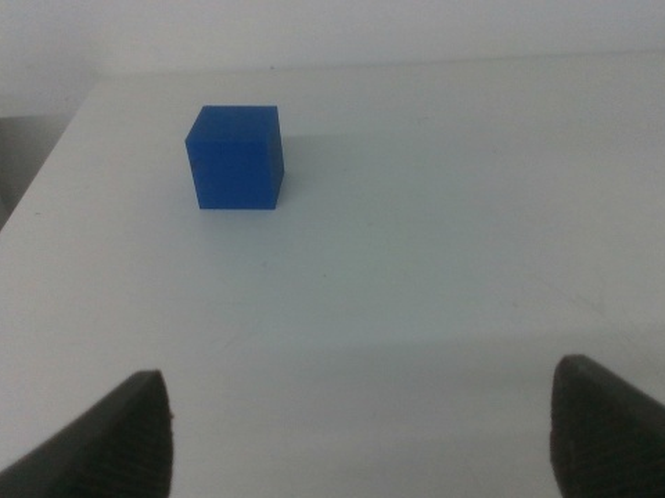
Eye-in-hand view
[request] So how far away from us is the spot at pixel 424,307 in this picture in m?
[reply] I'd estimate 0.321 meters.
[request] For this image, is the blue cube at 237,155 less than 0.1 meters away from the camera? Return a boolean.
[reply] false
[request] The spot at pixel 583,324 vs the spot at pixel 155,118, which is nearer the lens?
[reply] It's the spot at pixel 583,324.
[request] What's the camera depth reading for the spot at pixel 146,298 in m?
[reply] Its depth is about 0.337 meters.
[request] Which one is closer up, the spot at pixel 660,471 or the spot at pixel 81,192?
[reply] The spot at pixel 660,471, I think.
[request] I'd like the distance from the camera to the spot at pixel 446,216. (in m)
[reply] Roughly 0.386 meters.
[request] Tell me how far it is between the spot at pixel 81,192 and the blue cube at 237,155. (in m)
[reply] Looks like 0.129 meters.
